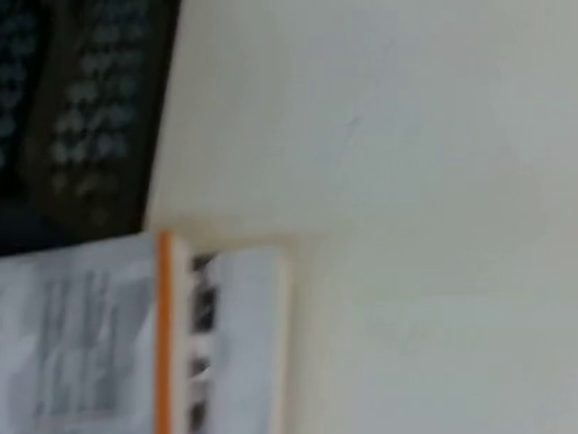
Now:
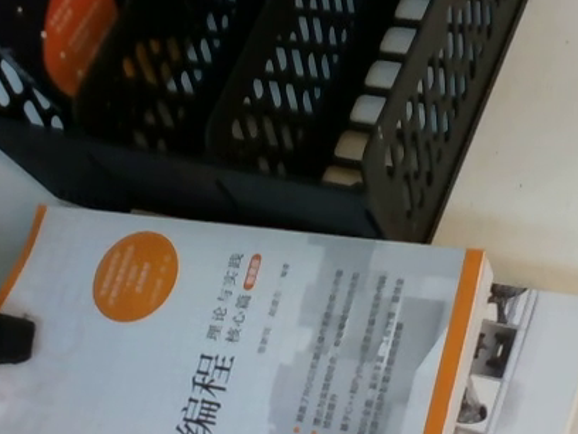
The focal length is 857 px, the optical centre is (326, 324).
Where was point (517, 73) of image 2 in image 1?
[184, 88]
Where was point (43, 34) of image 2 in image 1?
out of view
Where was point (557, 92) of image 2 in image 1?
[220, 97]
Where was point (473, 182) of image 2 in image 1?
[167, 185]
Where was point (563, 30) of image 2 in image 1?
[213, 46]
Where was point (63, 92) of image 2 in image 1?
out of view
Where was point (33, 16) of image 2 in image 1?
out of view
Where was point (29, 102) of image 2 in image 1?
out of view
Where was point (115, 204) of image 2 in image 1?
out of view
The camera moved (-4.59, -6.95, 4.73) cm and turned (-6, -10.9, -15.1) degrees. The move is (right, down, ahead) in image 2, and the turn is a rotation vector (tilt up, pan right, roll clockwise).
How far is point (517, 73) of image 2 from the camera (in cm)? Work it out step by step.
Match in image 1: (184, 88)
Lens distortion: small
With the camera's turn undone = (184, 88) rotated by (6, 10.9, 15.1) degrees = (425, -18)
Disparity in x = 425 - 517 = -92 px
Pixels from centre = 425 - 326 = 99 px
Depth = (focal length * move right - pixels from centre * move ahead) / disparity = (857 * (-4.59) - 99 * 4.73) / (-92) = (-3933.63 - 468.27) / (-92) = -4401.9 / (-92) = 47.8 cm
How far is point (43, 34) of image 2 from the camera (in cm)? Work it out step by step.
Match in image 1: out of view, so can't triangulate
Depth: about 45.9 cm
